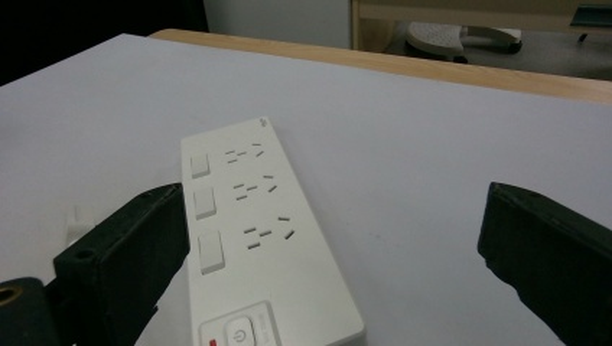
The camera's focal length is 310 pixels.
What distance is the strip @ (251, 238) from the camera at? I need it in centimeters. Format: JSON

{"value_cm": 19.9}

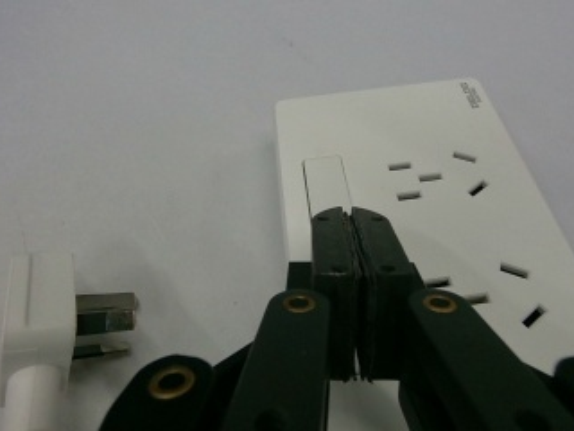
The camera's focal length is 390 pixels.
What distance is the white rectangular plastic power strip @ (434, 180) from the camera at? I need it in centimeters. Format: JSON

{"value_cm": 12.9}

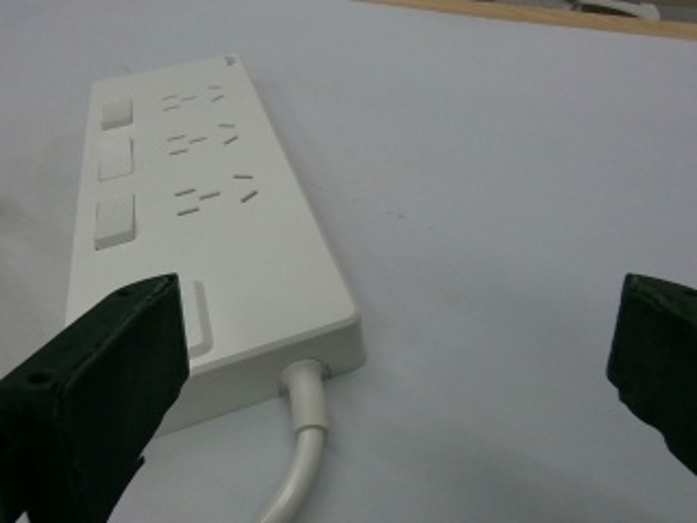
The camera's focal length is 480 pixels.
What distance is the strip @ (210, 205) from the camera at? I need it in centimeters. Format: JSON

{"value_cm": 17.9}

